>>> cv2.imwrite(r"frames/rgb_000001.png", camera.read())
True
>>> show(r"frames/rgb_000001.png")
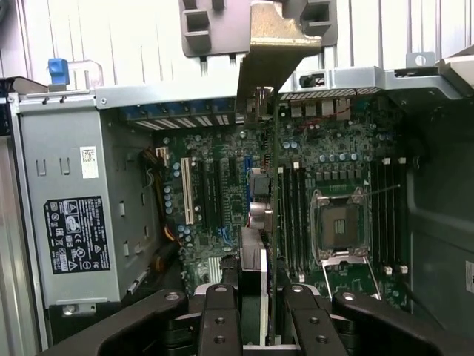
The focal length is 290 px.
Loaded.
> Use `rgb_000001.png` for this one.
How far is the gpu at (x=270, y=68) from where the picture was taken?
10.4 centimetres.
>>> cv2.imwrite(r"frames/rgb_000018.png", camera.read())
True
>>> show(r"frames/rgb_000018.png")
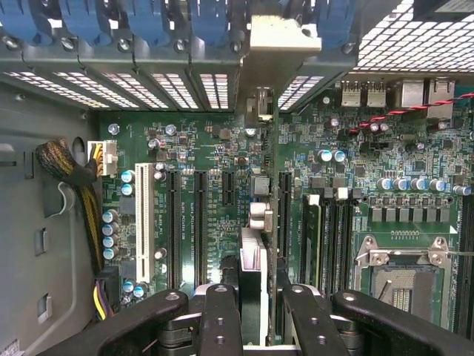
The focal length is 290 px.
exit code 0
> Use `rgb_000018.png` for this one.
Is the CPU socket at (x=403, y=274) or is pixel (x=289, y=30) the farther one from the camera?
The CPU socket at (x=403, y=274).
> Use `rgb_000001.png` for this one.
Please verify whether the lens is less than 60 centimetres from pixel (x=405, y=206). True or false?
True.
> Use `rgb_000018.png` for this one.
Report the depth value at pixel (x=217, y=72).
11.9 centimetres.
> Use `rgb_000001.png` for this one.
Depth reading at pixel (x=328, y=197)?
38.8 centimetres.
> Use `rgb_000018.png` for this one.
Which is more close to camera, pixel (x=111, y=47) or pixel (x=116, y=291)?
Pixel (x=111, y=47).
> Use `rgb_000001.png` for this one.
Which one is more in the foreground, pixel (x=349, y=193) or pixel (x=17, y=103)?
Pixel (x=17, y=103).
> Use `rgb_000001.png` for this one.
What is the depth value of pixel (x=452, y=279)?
31.5 centimetres.
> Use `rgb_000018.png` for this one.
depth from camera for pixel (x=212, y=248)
22.2 centimetres.
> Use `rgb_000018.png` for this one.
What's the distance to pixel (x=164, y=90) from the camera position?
15.0 centimetres.
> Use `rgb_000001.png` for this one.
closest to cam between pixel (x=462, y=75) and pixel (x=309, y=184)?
Pixel (x=462, y=75).
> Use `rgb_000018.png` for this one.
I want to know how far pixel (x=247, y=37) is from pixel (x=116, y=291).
19.7 centimetres.
